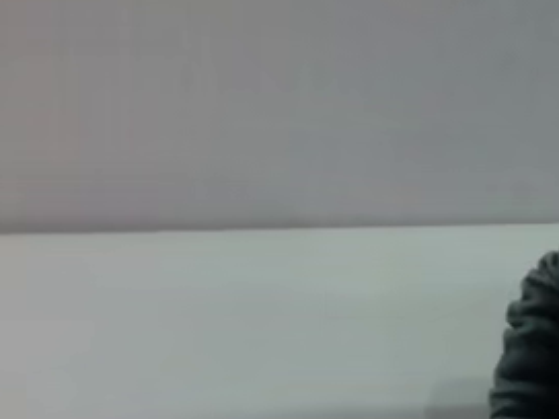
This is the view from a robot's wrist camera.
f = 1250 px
point (469, 253) observed depth ... 13.2 in
3D distance between point (469, 253) and point (331, 202) ... 1.6 in
point (305, 337) depth ... 12.0 in
measured depth of point (420, 132) ... 12.6 in
viewer distance to point (331, 202) ... 13.2 in
